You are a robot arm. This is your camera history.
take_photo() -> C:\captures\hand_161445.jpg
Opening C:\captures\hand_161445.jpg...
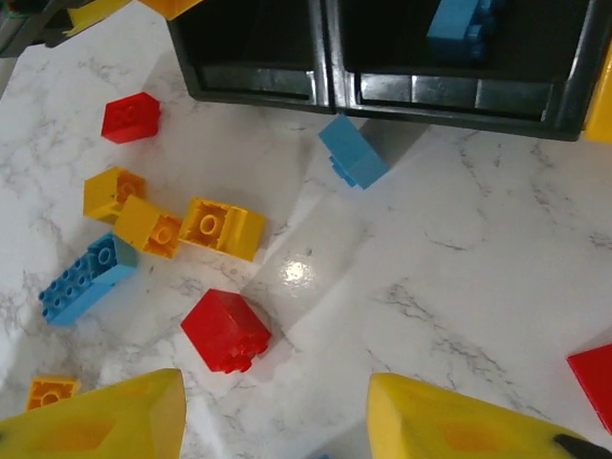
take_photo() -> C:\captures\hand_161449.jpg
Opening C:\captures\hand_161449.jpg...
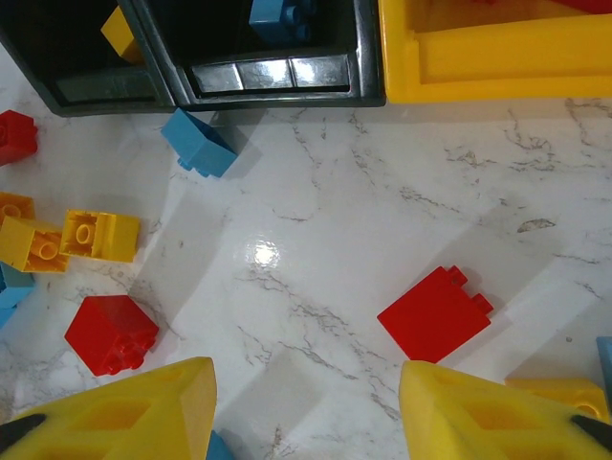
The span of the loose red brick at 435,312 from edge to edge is 0.038 m.
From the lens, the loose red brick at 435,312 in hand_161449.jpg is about 0.166 m away.
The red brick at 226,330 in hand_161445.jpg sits 0.246 m from the camera.
